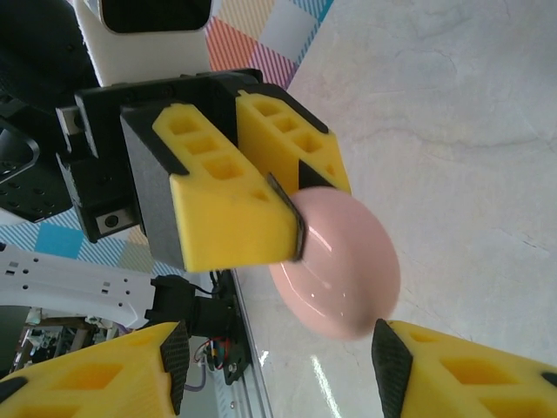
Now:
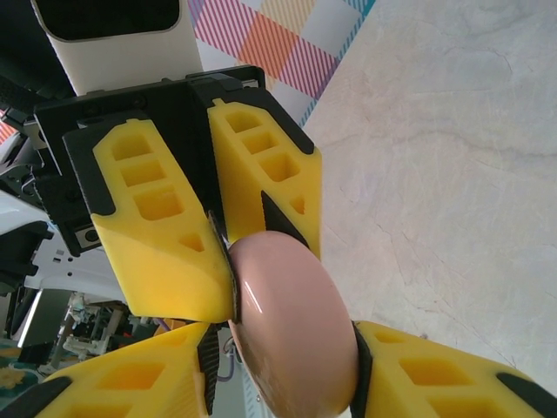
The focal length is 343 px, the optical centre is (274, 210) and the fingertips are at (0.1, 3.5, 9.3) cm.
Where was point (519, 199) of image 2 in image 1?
[469, 188]
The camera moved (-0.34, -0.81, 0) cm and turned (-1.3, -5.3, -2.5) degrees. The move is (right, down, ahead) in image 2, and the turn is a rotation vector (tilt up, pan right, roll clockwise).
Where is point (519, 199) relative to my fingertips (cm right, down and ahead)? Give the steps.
Match in image 1: (469, 188)
Lens distortion: small
With the camera's turn undone = (469, 188) rotated by (1.3, 5.3, 2.5) degrees = (515, 188)
Disparity in y = 188 - 199 = -11 px
Pixels from centre = 188 - 210 = -22 px
Depth = (focal length * move down - pixels from centre * move ahead) / disparity = (343 * (-0.81) - (-22) * 0) / (-11) = (-277.83 - 0) / (-11) = -277.83 / (-11) = 25.3 cm
Right of the camera: about 18.3 cm
Down from the camera: about -0.8 cm
From the fingertips = (right, down, depth) - fingertips = (18.3, -0.8, 25.3) - (0.1, 3.5, 9.3) = (18.2, -4.3, 16.0) cm
Between the fingers? no
